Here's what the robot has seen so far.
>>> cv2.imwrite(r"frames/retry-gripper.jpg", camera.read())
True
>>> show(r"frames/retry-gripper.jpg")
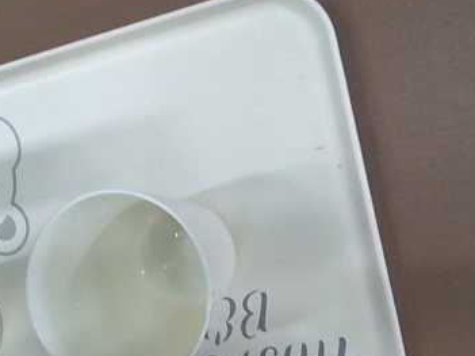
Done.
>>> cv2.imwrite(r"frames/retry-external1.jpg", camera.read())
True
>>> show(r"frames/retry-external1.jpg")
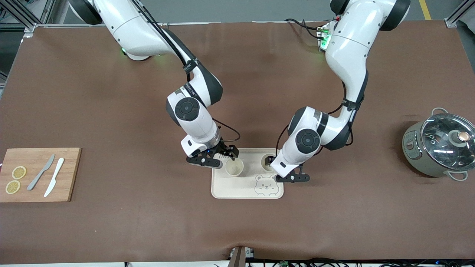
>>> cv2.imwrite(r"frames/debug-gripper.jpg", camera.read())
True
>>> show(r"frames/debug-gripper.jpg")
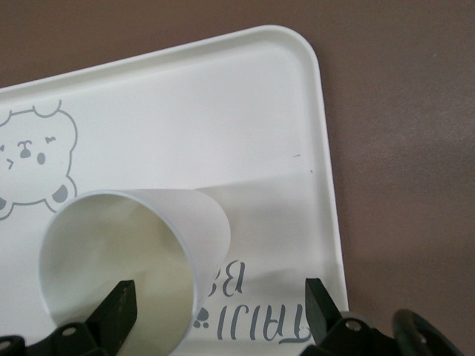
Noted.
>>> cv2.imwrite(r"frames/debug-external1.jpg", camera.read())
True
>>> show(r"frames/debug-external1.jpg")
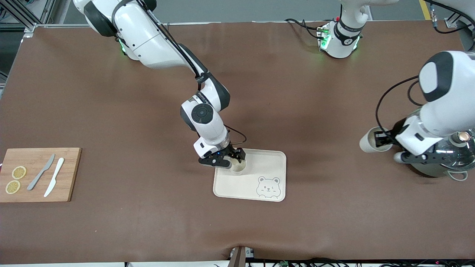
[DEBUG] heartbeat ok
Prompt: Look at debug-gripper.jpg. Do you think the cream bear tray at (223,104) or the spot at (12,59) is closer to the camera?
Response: cream bear tray at (223,104)

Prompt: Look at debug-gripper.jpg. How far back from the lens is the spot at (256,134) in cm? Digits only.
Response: 18.5

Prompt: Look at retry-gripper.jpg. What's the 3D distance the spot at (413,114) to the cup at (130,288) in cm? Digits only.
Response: 16.2

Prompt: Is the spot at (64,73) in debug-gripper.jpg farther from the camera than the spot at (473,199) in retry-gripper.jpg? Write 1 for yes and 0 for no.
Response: 0

